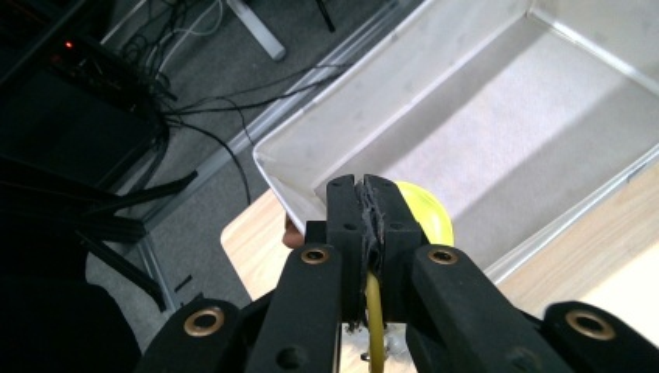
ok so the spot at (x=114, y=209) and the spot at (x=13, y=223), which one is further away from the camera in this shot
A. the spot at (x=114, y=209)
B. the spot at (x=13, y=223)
A
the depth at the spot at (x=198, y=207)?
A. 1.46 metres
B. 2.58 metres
A
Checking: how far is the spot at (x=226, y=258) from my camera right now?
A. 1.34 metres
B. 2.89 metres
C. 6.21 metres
A
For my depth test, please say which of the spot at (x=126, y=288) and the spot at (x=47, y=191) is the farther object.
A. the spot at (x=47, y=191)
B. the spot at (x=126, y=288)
B
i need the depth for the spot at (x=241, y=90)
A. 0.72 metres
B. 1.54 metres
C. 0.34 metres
B
